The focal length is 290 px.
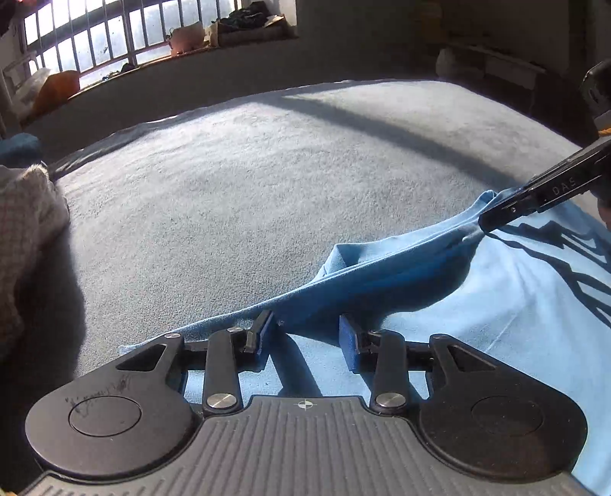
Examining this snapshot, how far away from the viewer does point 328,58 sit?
1.199 m

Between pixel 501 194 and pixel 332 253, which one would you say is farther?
pixel 501 194

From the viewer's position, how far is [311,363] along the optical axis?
14.1cm

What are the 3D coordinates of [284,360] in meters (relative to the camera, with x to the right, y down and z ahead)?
(-0.012, 0.058, 0.143)

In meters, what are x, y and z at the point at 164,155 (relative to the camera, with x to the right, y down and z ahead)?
(-0.223, -0.150, 0.391)

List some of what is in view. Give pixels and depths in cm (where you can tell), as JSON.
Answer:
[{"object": "light blue shirt", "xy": [496, 305], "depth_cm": 16.1}, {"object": "barred window", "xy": [114, 39]}]

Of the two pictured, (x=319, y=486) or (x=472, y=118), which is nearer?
(x=319, y=486)

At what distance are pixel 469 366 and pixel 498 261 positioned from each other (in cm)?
15.9

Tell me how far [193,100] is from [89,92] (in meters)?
0.511

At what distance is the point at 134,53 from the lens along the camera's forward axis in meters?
1.269

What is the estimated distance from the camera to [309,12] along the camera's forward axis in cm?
102.0

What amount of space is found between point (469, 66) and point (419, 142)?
123.1 centimetres

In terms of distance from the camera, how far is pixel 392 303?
166 mm

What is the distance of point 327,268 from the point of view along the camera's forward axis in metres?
0.185

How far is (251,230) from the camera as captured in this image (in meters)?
0.237

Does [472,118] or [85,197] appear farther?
[472,118]

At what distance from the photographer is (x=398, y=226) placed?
234mm

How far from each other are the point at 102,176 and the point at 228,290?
1.203 feet
